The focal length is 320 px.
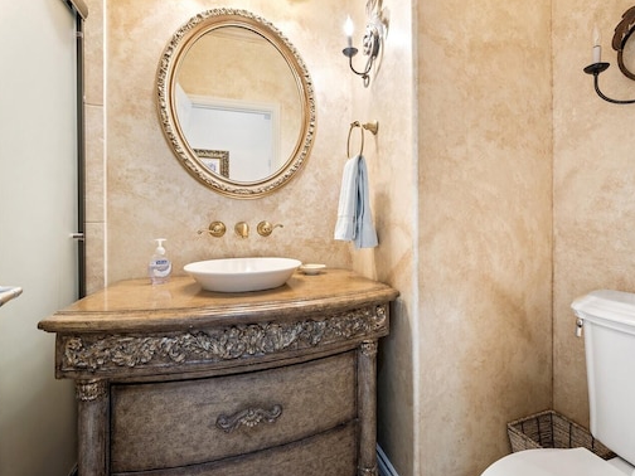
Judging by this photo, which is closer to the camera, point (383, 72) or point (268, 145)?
point (383, 72)

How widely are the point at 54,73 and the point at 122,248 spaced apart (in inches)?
27.2

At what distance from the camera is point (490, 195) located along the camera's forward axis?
1203 millimetres

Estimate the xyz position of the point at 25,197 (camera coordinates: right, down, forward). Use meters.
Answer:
(-0.92, -0.13, 1.10)

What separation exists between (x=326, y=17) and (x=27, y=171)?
4.80ft

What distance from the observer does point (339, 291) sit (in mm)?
1172

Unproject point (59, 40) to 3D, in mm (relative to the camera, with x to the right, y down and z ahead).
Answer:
(-945, -735, 1247)

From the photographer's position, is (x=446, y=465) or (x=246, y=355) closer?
(x=246, y=355)

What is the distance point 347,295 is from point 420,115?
70 cm

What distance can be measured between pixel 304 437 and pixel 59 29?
5.65 ft

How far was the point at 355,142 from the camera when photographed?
1.63 metres

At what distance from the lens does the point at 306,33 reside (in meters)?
1.61

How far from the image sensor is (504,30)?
119 centimetres

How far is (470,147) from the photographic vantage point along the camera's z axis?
117cm

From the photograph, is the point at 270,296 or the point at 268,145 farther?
the point at 268,145

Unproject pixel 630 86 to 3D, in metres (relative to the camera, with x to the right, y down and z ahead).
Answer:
(1.11, -0.54, 1.01)

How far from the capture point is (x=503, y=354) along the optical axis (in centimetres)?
126

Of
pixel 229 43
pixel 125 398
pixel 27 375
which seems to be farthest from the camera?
pixel 229 43

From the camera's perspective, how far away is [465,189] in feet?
3.84

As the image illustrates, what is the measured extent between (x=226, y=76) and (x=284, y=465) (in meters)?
1.60

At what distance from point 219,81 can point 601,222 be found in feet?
5.68

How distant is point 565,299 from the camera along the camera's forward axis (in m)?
1.28

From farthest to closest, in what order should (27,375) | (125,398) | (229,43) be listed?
(229,43)
(27,375)
(125,398)
